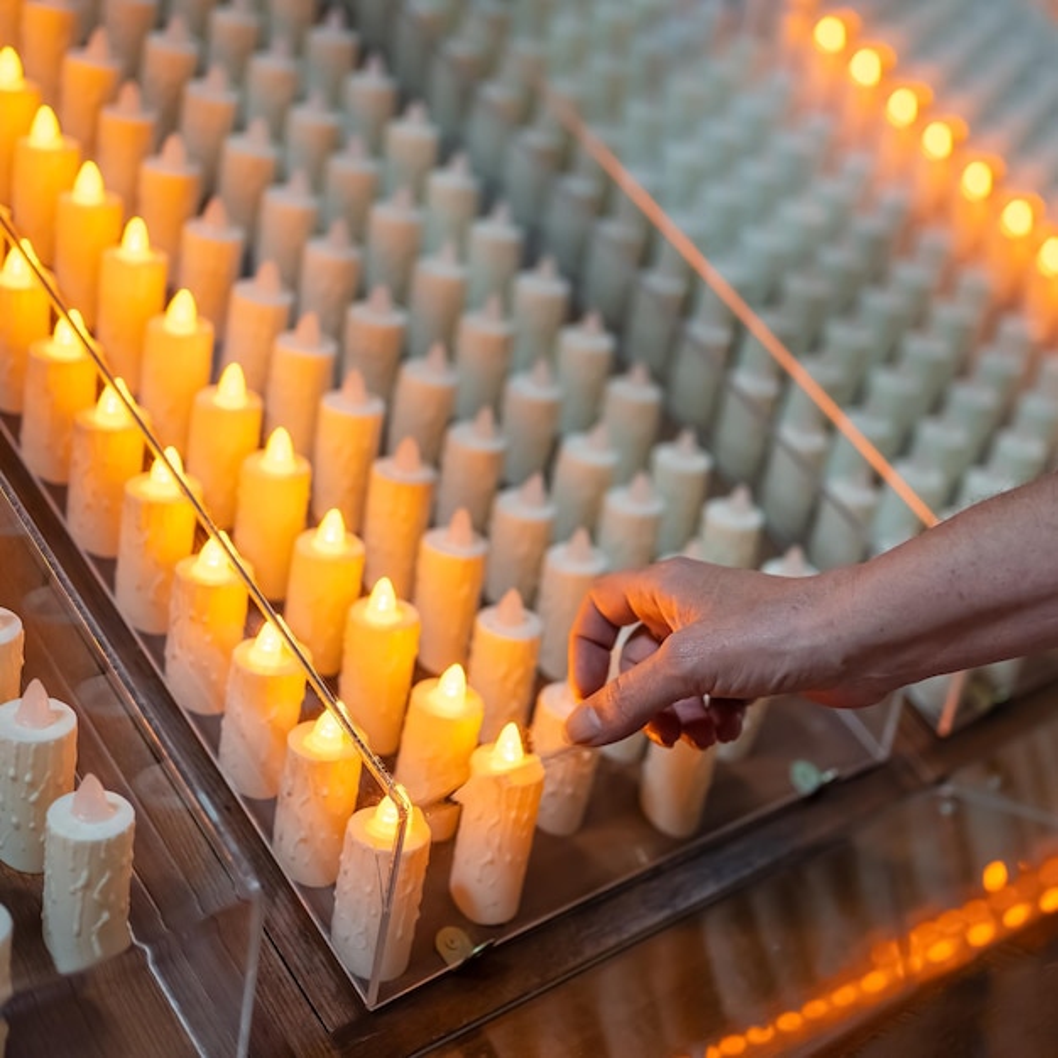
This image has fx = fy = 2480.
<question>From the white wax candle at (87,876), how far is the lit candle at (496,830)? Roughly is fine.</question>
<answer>218 millimeters</answer>
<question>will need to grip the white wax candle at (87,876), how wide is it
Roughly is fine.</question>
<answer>38 millimeters</answer>
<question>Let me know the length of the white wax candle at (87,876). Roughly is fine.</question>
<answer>86 millimeters</answer>
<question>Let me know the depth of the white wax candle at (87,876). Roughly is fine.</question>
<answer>1087 millimeters</answer>
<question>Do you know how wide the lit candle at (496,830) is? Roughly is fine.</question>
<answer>35 millimeters</answer>
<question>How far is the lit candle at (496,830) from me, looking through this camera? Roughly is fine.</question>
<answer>1213 millimeters</answer>
